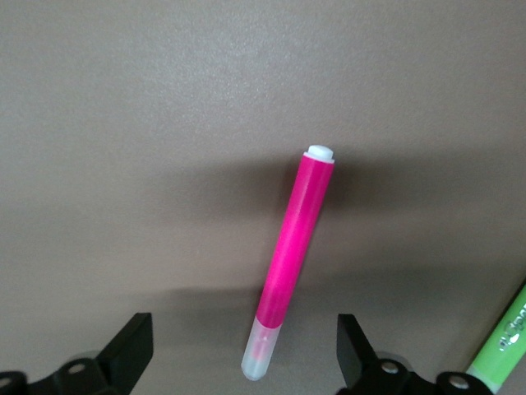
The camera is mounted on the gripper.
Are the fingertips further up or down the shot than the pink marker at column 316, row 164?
down
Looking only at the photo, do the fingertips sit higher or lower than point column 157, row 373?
higher
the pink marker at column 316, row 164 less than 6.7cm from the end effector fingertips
nope
